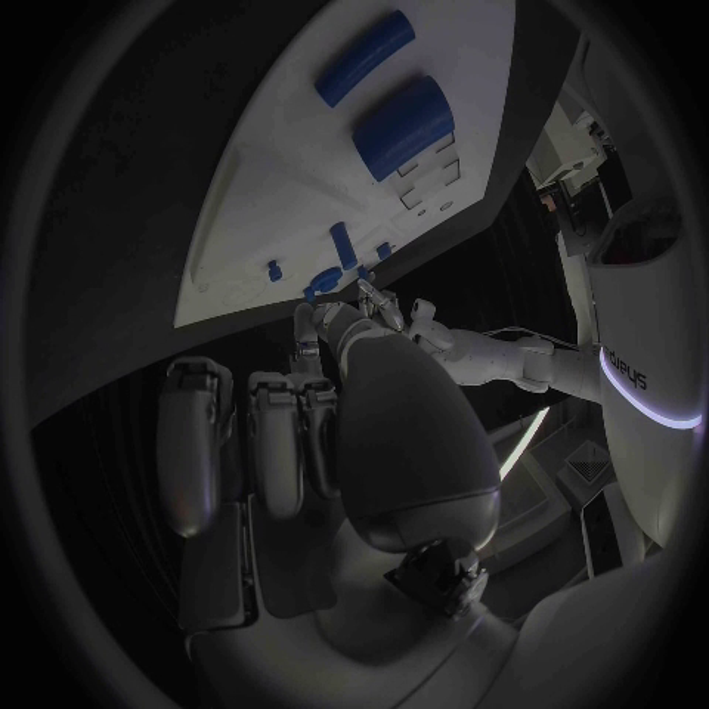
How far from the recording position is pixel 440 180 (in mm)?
171

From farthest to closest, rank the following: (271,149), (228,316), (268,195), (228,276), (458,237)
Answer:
(458,237)
(228,316)
(228,276)
(268,195)
(271,149)

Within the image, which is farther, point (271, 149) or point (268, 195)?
point (268, 195)

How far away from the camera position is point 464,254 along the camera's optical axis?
134.5cm

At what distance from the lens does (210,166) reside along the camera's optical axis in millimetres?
86

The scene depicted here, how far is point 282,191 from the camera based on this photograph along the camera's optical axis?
0.382ft

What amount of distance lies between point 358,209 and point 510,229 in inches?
72.92

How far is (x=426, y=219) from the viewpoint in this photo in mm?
314

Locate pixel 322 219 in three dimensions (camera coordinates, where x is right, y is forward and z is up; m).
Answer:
(-0.025, 0.174, 0.103)

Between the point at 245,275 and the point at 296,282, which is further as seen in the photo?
the point at 296,282

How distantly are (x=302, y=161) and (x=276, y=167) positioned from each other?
24 mm

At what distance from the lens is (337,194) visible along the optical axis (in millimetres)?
158

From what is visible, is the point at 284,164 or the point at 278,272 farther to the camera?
the point at 278,272

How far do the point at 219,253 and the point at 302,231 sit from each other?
79 millimetres

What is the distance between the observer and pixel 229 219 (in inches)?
4.35

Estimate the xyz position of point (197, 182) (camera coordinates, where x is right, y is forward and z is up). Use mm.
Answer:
(-99, 89, 90)

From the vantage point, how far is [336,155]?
122 mm

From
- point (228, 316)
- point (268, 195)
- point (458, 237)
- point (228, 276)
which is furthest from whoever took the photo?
point (458, 237)

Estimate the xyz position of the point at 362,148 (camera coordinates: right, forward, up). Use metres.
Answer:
(0.009, 0.100, 0.104)

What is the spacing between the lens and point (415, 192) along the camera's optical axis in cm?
18.0

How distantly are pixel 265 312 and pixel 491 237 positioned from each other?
5.799 feet

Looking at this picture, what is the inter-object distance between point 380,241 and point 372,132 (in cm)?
25.1

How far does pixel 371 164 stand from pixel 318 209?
0.214 feet
